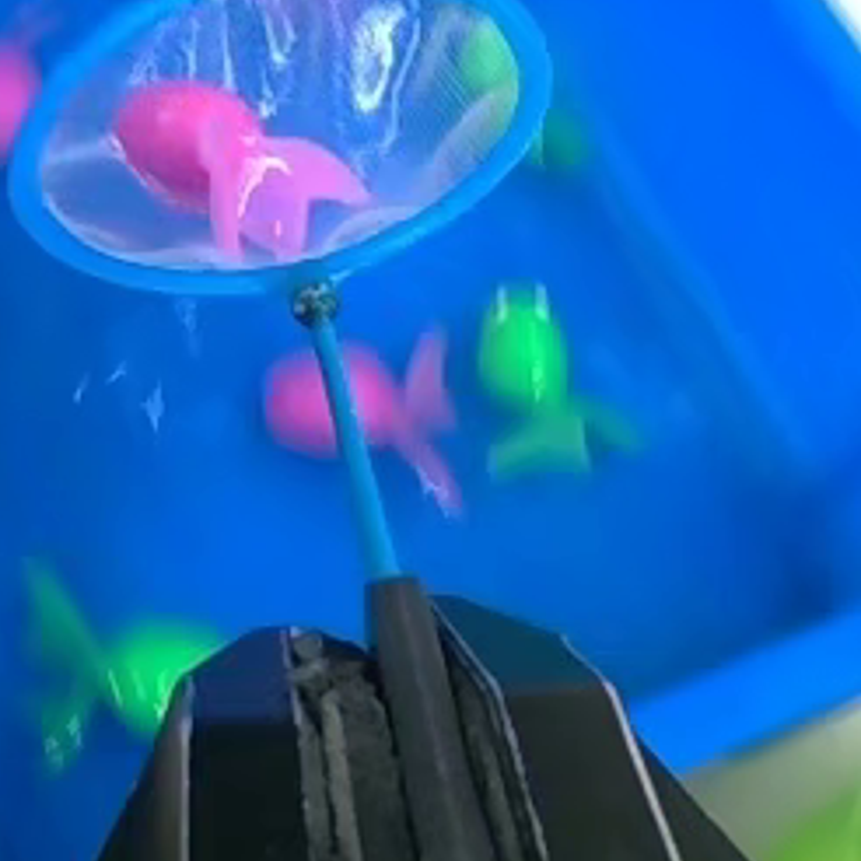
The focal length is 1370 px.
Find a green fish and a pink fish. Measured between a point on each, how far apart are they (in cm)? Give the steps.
Green fish: at (526, 351), depth ≈ 24.8 cm
Pink fish: at (201, 148), depth ≈ 19.7 cm
Gap in the image plane ≈ 6.0 cm
Depth gap = 24.8 − 19.7 = 5.1 cm
Total distance = √(gap in the image plane² + depth gap²) = √(6.0² + 5.1²) = 7.9 cm
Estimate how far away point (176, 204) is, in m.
0.193
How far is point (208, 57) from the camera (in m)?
0.198
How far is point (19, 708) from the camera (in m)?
0.220
